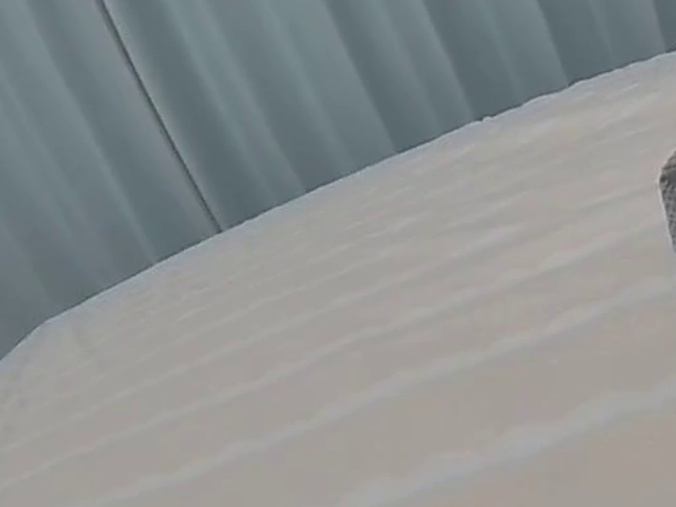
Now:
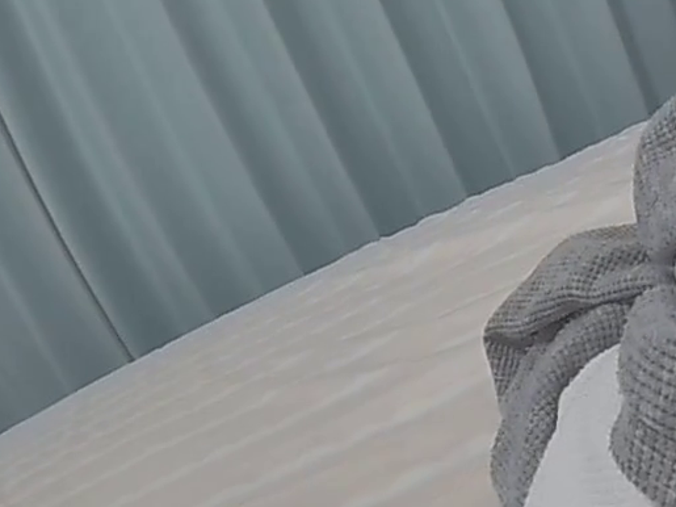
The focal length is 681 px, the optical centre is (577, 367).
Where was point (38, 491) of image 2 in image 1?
[134, 347]
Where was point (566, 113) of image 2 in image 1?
[674, 6]
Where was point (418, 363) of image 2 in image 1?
[558, 219]
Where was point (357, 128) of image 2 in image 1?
[461, 10]
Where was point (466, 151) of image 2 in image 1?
[571, 41]
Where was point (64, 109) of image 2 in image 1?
out of view
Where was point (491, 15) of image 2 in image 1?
out of view
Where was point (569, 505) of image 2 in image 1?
out of view
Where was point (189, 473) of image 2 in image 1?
[308, 321]
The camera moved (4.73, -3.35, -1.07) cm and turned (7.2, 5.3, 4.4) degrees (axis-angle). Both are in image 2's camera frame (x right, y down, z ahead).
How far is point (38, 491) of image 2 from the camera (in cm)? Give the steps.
In image 1: (134, 347)
Lens distortion: too large to triangulate
Depth ~ 55.5 cm
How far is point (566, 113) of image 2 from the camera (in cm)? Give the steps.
In image 1: (674, 6)
Lens distortion: too large to triangulate
Depth ~ 131.7 cm
